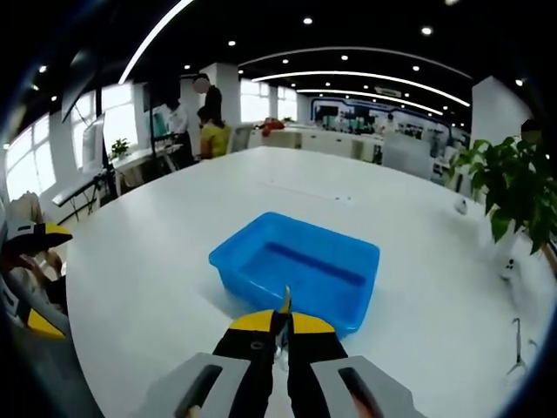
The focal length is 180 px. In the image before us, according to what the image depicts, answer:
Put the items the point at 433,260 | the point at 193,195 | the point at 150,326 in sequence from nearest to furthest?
the point at 150,326 → the point at 433,260 → the point at 193,195

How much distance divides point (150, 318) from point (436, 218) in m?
0.64

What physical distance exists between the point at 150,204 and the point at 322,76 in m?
5.62

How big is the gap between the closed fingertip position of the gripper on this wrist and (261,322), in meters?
0.05

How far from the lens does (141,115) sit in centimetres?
269.5

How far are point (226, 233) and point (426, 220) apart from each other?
18.34 inches

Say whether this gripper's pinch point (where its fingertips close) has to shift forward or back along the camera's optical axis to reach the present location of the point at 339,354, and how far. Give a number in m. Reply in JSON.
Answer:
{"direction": "back", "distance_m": 0.067}

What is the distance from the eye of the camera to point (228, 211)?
1.261 feet

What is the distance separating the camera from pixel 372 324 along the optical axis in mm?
166

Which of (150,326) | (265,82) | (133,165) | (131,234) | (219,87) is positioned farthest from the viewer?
(265,82)

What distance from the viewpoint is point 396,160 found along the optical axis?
3.979ft

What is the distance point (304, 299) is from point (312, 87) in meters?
6.10

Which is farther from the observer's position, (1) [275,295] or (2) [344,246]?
(2) [344,246]

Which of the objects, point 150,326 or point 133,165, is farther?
point 133,165

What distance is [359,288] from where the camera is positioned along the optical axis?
208 mm

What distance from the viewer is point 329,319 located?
134 mm

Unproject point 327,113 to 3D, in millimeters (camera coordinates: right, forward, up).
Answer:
(1354, 4560, 3151)

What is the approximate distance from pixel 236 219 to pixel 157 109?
1.64 metres

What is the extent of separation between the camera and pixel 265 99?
465.1 cm

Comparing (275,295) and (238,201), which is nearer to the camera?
(275,295)

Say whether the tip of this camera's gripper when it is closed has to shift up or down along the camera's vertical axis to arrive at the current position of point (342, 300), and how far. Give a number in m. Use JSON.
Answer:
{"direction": "down", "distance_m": 0.032}

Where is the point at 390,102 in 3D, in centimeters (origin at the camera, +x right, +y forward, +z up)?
(315.6, 376.8, 345.7)

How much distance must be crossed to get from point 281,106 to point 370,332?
19.104ft

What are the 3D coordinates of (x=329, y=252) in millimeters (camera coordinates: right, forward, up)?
(64, 236, -40)

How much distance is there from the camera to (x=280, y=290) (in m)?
0.21

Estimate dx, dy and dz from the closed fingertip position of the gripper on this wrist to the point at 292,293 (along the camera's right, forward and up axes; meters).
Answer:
(0.010, 0.082, -0.023)

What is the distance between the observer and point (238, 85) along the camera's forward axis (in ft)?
10.67
